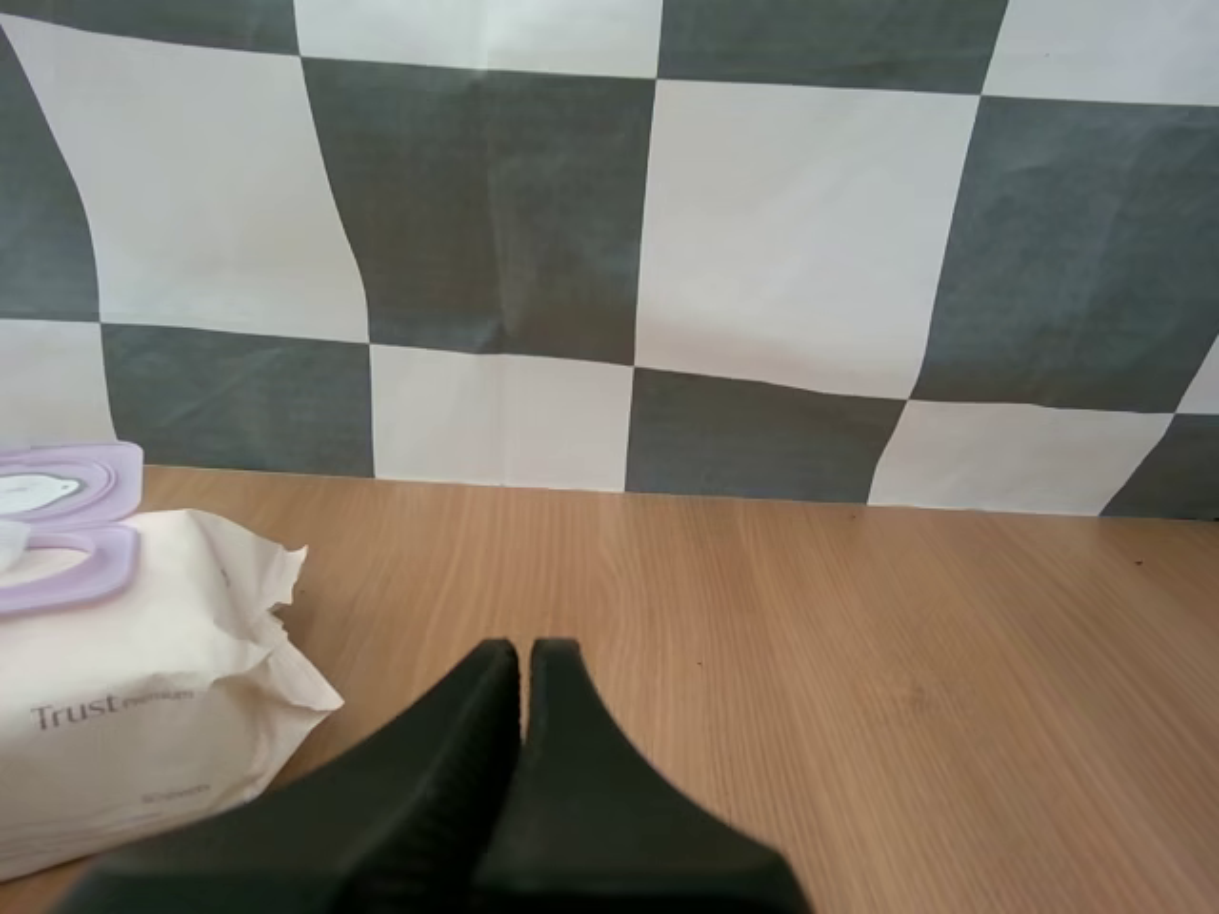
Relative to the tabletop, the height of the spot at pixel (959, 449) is five centimetres.
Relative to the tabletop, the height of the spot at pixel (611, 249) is fifteen centimetres.
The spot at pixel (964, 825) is zero centimetres above the tabletop.
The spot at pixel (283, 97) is twenty-one centimetres above the tabletop.
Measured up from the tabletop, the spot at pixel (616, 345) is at ten centimetres.
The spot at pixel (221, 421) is three centimetres above the tabletop.
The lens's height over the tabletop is twenty-three centimetres.
